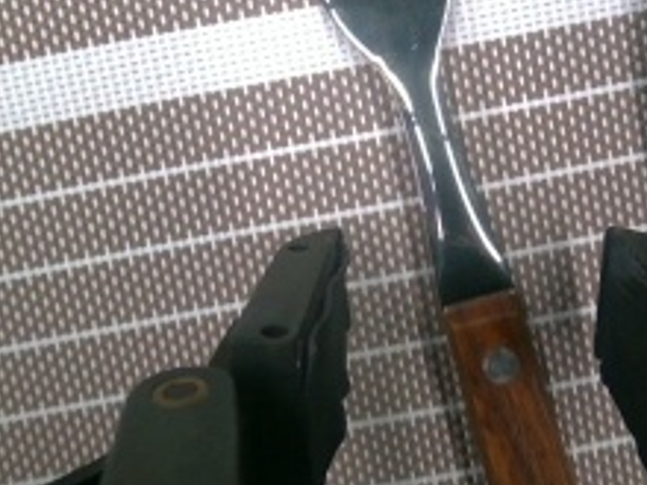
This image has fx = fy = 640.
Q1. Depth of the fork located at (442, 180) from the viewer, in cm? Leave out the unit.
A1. 10.8

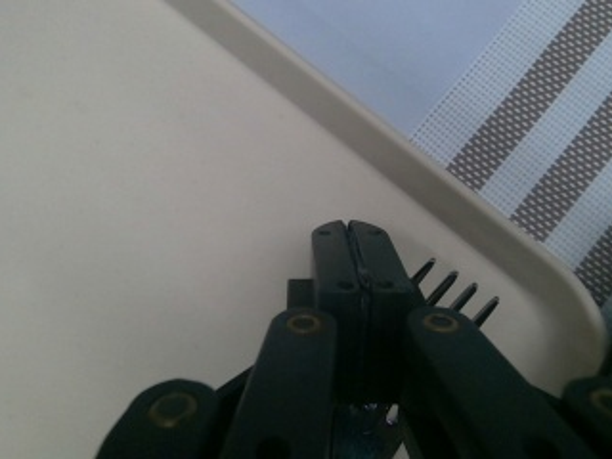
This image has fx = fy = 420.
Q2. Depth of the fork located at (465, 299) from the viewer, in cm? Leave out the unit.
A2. 11.3

